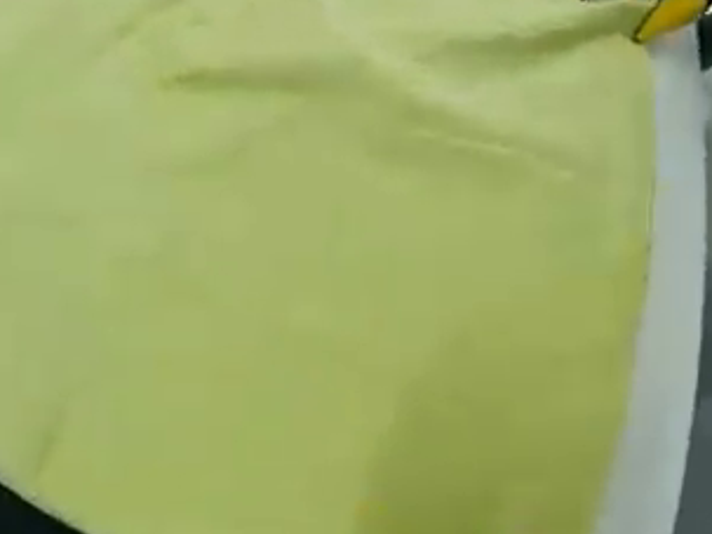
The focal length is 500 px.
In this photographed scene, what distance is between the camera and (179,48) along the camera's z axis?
183 millimetres

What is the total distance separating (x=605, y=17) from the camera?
0.768 ft

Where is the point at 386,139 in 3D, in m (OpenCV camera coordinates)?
(0.009, -0.044, 0.169)

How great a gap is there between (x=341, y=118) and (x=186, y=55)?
7.3 centimetres

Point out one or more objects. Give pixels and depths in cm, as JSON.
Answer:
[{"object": "yellow garment", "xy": [262, 234], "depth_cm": 14.7}]

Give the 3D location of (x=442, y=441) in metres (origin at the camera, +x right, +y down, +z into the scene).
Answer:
(0.022, 0.047, 0.127)

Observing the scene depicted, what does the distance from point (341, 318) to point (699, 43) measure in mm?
348

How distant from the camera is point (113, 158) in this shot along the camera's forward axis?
155mm

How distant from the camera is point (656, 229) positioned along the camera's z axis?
17.2 centimetres

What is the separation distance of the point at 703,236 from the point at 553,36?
0.398 feet

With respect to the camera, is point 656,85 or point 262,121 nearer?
point 262,121

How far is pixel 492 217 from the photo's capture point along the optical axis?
160 mm

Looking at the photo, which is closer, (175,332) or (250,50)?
(175,332)

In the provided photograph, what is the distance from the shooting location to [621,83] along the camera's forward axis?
21.2 cm

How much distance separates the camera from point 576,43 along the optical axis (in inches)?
8.67

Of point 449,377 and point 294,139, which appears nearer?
point 449,377

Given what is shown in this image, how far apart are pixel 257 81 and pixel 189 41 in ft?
0.139

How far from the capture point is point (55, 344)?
126 mm
